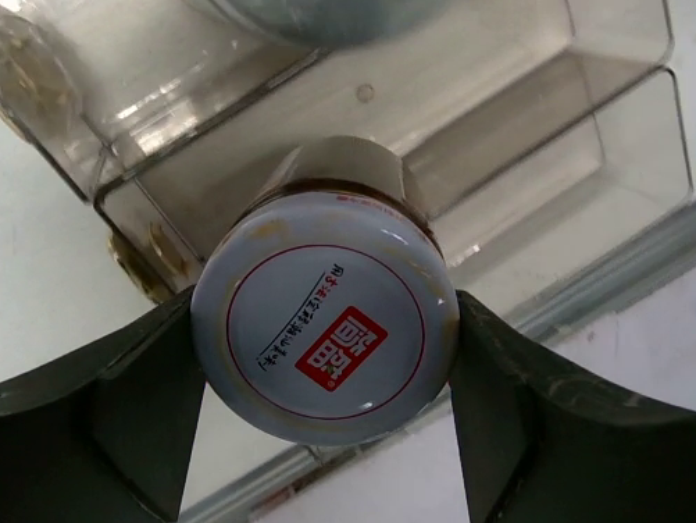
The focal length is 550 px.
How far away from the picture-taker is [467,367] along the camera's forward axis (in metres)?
0.12

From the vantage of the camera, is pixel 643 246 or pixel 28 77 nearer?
pixel 28 77

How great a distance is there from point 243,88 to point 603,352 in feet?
1.00

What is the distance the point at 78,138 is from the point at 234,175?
0.220 feet

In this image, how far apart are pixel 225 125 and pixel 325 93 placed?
0.156 ft

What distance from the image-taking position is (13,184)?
0.728ft

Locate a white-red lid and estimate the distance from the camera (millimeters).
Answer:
(321, 327), 118 millimeters

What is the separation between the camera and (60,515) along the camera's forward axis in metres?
0.07

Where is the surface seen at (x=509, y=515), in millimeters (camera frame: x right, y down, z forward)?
(26, 41, 89)

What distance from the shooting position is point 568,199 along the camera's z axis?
0.32 m

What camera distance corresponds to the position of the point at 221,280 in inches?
4.55

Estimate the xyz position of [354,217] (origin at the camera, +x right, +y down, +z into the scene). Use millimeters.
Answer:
(1, -9, 110)

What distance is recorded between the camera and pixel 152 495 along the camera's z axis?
0.339ft

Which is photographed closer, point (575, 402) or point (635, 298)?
point (575, 402)

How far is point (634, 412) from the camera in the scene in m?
0.07

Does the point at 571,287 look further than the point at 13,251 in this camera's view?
Yes

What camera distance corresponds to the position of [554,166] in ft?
1.01

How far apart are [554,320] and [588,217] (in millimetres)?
74
